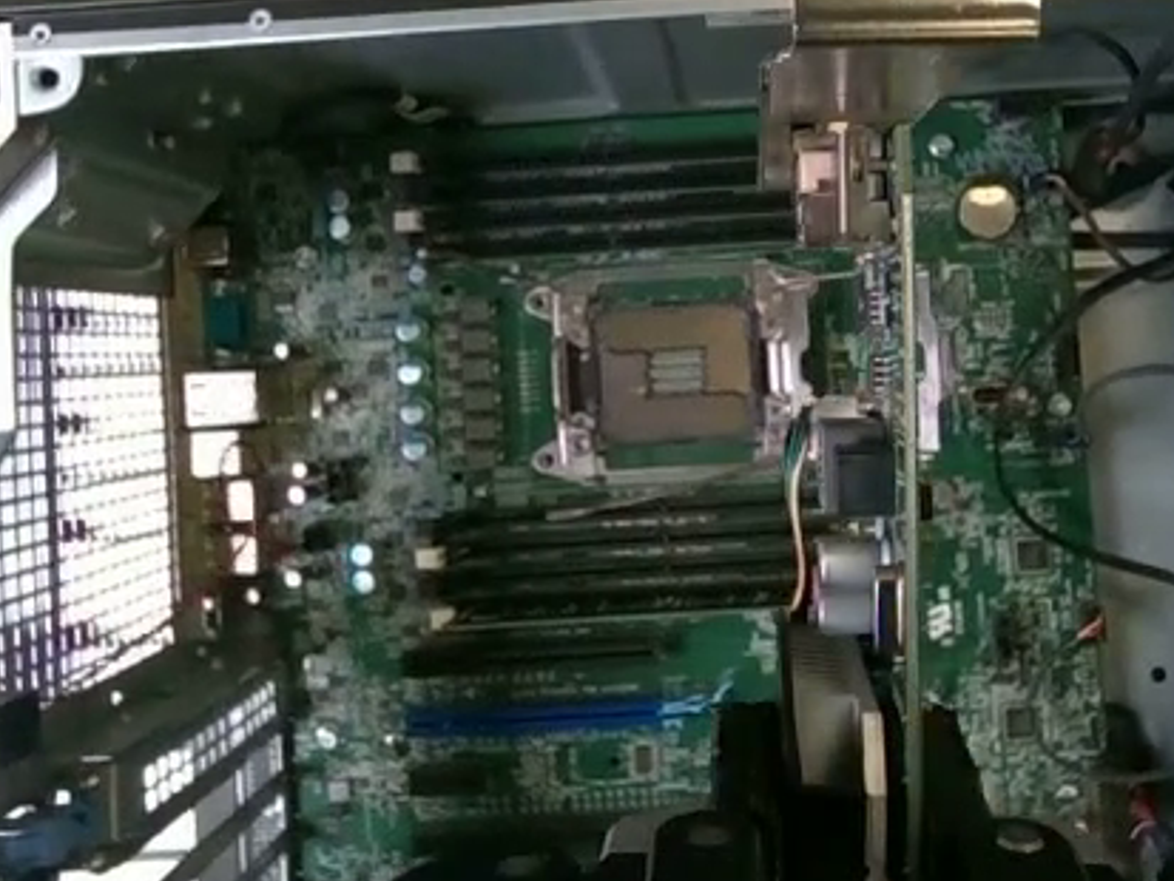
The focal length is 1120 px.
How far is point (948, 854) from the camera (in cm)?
10.0
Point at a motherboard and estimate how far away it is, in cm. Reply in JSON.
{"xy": [558, 348], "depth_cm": 39.2}
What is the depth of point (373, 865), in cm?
39.2
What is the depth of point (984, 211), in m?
0.392
